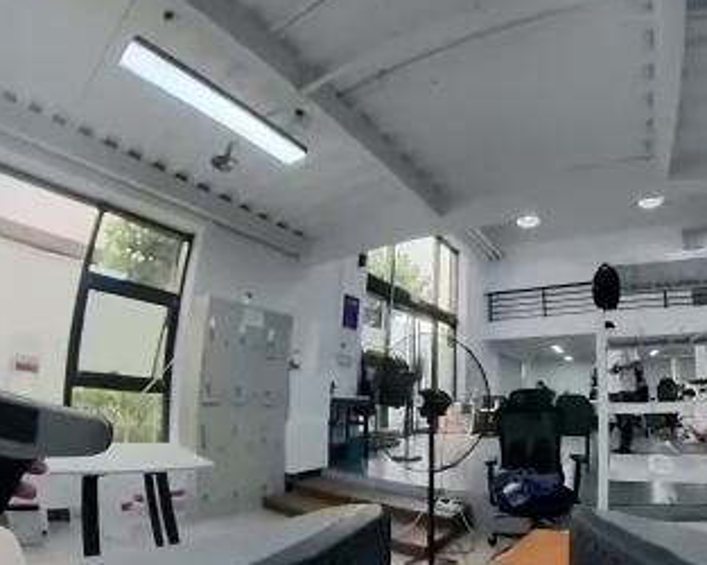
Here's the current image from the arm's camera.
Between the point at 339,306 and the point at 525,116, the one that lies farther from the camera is the point at 339,306.
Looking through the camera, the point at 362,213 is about 3.80 m away.
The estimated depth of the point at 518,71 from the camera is 1.80 m.
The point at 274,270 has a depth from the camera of 4.28 m.
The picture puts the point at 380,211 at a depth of 3.73 m.
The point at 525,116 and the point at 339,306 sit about 3.44 m from each other.
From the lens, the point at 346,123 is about 2.37 m away.
